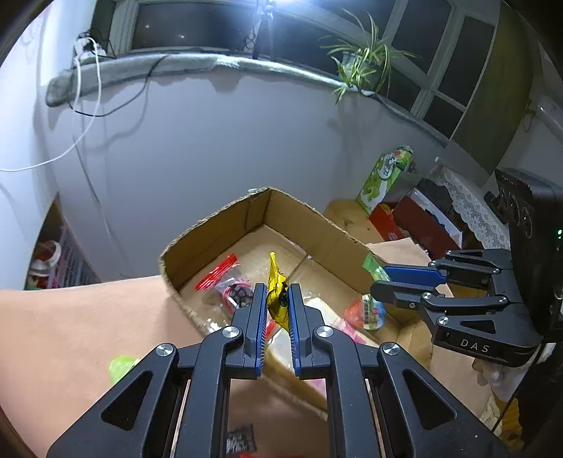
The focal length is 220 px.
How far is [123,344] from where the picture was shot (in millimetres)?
147

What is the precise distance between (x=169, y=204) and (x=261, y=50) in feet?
1.695

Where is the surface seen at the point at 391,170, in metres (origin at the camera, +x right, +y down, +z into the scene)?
(0.431, -0.239, 0.713)

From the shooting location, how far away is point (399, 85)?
125.3 cm

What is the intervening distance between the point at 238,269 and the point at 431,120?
2.230m

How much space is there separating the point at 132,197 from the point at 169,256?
0.482 metres

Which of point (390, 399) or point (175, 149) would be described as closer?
point (390, 399)

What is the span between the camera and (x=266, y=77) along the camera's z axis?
0.410 meters

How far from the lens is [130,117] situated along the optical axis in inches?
14.04

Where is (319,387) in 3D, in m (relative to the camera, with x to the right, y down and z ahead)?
(0.032, 0.118, 0.135)

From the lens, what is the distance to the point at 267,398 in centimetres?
15.6

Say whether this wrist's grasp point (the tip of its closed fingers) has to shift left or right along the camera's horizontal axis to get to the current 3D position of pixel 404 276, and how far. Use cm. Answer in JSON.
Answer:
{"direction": "right", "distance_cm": 11.0}

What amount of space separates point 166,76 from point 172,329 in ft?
1.549

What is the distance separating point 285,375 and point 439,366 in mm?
244

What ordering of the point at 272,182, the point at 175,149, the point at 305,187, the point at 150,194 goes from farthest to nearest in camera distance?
the point at 305,187
the point at 272,182
the point at 150,194
the point at 175,149

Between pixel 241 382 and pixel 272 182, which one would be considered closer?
pixel 241 382

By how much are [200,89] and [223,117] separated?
0.314 ft

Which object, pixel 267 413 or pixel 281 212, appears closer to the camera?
pixel 267 413

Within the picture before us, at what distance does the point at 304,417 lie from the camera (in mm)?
148

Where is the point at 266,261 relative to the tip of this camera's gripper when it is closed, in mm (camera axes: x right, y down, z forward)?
(-12, -3, 123)

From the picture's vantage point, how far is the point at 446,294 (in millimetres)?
299

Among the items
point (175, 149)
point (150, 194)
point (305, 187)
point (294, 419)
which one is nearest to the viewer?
point (294, 419)

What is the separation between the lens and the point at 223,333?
0.077 metres

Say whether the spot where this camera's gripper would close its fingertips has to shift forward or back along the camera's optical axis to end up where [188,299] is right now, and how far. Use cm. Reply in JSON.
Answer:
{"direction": "forward", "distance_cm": 6.4}

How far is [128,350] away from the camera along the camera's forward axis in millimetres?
145

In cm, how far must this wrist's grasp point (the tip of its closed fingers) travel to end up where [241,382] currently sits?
10.9

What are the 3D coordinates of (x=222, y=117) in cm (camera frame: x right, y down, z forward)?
(-13.2, -27.8, 45.5)
